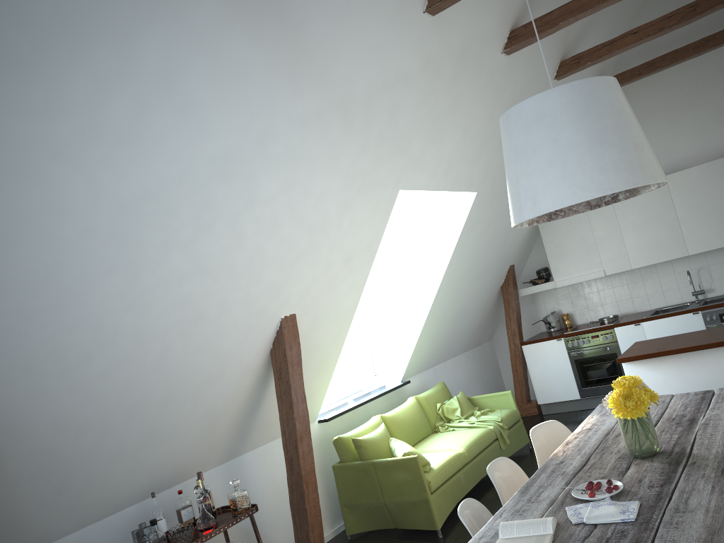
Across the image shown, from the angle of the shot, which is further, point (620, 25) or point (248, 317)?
point (620, 25)

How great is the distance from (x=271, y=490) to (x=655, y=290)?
5.13m

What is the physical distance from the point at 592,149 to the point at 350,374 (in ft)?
84.2

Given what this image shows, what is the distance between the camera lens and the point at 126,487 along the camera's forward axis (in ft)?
12.5

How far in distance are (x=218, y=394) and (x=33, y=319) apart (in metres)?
1.57

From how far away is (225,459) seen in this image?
15.0 feet

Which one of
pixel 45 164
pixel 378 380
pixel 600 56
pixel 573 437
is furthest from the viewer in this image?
pixel 378 380

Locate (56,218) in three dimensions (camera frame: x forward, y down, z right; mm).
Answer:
(2631, -224, -1280)

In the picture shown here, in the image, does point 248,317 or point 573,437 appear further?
point 248,317

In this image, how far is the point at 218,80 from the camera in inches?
117

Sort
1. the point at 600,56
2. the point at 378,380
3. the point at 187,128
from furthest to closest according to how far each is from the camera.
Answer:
the point at 378,380
the point at 600,56
the point at 187,128

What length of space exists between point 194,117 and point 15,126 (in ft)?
2.69

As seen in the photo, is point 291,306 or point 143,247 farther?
point 291,306

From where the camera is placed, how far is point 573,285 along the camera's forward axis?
798 centimetres

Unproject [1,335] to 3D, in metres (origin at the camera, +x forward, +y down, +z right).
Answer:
(2.68, 0.27, -1.54)

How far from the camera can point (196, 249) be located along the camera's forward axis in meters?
3.36

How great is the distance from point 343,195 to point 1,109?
2.28m

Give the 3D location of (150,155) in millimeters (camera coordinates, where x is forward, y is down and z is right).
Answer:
(2854, -529, -964)

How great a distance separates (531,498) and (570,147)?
1.51m

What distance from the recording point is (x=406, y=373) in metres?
6.68

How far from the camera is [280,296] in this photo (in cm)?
418

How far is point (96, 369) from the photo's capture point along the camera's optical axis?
3.19 m

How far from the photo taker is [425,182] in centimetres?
506
